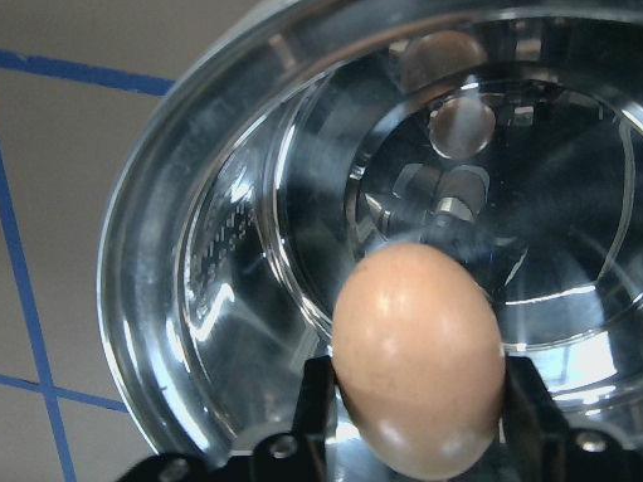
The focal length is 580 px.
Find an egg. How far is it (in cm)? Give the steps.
Pixel: (417, 344)
Edges: (332, 361), (503, 361)
Apparent size = 503 - 332 = 171 px
Actual size ≈ 4.4 cm
Distance = focal length * actual size / apparent size = 580 * 4.4 / 171 = 14.9 cm
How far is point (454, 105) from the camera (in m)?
0.222
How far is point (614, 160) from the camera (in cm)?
23.0
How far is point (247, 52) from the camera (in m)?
0.127
